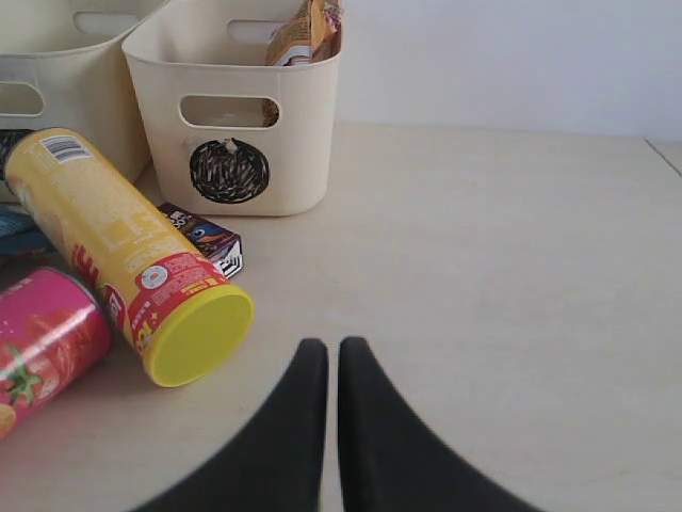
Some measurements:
is the spot at pixel (642, 107) more distant from the lens than the purple carton at (204, 237)
True or false?
True.

Would you say the spot at pixel (474, 409) lies more than 60 centimeters from where the camera is? True or false?
False.

camera to the spot at pixel (447, 381) distance pls
[cm]
34.3

I want to know how far the spot at pixel (70, 474) is from the purple carton at (204, 237). [cm]
17.9

distance from camera to the spot at pixel (369, 226) in cm?
48.3

What's the depth of the spot at pixel (474, 315) in this frame in cm?
39.3

The spot at pixel (339, 255) and the spot at pixel (70, 474): which one is nearer to the camera?
spot at pixel (70, 474)

For the log: distance between the spot at pixel (642, 107) and the spot at pixel (474, 315) in cm?
41.6

